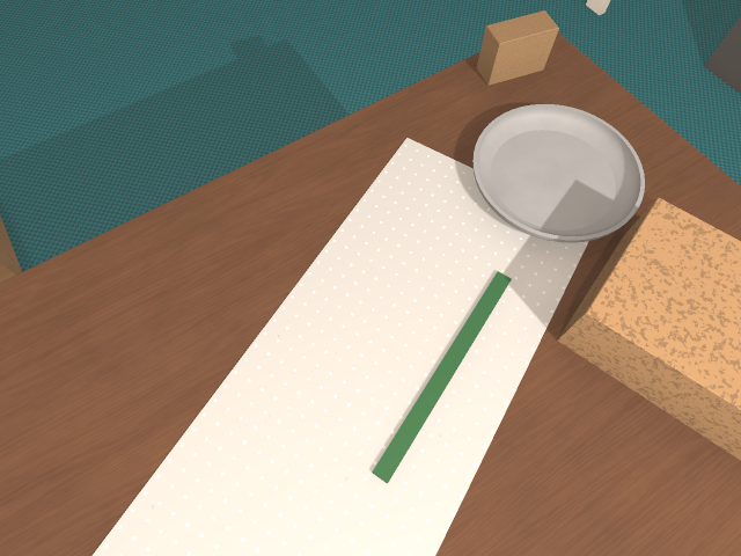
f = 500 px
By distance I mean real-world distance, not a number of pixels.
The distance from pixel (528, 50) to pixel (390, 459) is 44.9 cm.
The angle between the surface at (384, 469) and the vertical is 90°.
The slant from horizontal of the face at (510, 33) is 0°.
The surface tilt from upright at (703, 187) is 90°.
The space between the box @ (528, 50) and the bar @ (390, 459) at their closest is 24.0 cm.
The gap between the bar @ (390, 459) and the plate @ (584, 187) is 4.5 cm.
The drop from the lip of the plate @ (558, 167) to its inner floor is 1.7 cm.
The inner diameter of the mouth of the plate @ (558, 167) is 16.0 cm.
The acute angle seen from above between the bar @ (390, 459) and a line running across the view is 56°.
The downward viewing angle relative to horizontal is 64°.
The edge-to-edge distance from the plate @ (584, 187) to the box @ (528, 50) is 5.8 cm.
